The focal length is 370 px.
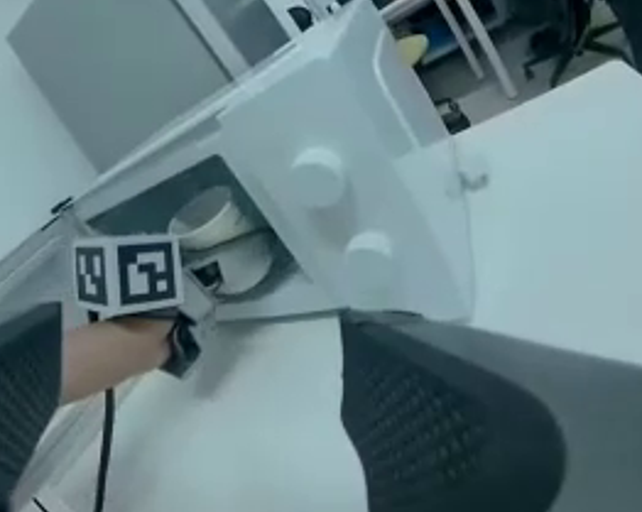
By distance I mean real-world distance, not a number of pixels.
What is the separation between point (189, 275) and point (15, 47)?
0.93 m

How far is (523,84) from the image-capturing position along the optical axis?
207.5 centimetres

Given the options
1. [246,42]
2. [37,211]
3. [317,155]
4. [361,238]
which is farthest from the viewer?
[37,211]

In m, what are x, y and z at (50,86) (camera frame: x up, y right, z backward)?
(0.414, -0.698, -0.726)

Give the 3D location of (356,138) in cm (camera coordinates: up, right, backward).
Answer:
(7.5, 2.6, -24.4)

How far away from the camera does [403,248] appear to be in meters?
0.29

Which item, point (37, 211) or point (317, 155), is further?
point (37, 211)

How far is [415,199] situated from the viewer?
0.878 feet

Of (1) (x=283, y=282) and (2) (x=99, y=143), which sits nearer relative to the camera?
(1) (x=283, y=282)

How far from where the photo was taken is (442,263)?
0.29 meters

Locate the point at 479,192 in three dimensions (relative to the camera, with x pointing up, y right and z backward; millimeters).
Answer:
(65, 183, -440)

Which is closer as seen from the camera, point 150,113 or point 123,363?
point 123,363

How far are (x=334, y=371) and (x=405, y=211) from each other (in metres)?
0.18

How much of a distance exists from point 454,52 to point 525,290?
3328 millimetres

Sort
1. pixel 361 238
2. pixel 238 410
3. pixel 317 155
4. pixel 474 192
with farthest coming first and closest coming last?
pixel 474 192
pixel 238 410
pixel 361 238
pixel 317 155

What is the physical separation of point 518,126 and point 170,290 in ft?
1.54

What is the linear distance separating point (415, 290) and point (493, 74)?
102.65 inches

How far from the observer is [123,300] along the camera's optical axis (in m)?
0.28

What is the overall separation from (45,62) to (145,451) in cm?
91.5

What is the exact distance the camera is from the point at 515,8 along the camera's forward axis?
1.60 meters

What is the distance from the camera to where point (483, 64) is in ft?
8.29

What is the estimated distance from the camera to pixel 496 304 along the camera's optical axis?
1.081ft

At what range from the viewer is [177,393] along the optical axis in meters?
0.45
